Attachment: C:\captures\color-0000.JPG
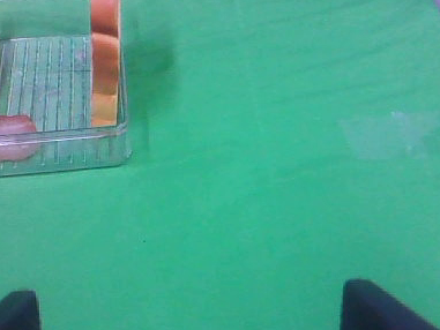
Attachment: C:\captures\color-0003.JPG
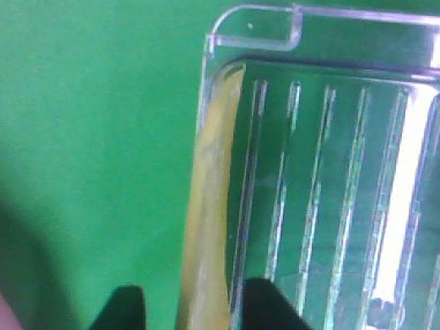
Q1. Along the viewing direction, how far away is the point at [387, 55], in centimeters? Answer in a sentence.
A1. The point at [387, 55] sits about 18 cm away.

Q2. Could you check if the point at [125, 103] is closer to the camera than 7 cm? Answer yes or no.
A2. No.

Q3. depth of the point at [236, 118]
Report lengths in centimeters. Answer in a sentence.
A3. It's about 19 cm away.

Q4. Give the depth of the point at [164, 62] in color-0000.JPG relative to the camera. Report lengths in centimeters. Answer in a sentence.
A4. It's 53 cm away.

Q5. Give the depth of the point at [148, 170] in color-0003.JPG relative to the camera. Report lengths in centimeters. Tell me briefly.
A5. 19 cm or so.

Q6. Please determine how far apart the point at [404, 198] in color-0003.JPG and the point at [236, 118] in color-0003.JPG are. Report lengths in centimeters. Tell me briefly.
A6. 6 cm or so.

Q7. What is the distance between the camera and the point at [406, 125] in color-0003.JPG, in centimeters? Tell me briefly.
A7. Approximately 19 cm.

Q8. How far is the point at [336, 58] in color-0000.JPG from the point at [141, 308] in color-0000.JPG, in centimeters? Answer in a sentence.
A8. I'd say 30 cm.

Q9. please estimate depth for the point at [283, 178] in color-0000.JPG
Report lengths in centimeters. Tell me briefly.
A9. About 45 cm.

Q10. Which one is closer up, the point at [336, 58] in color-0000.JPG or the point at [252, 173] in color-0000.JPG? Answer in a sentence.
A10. The point at [252, 173] in color-0000.JPG is in front.

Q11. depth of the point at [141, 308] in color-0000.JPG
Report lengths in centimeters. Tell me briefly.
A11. About 38 cm.

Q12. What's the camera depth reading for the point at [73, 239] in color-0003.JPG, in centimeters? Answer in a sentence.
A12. The depth is 20 cm.

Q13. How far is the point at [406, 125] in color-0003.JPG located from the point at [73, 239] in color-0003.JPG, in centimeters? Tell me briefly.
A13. Just about 12 cm.

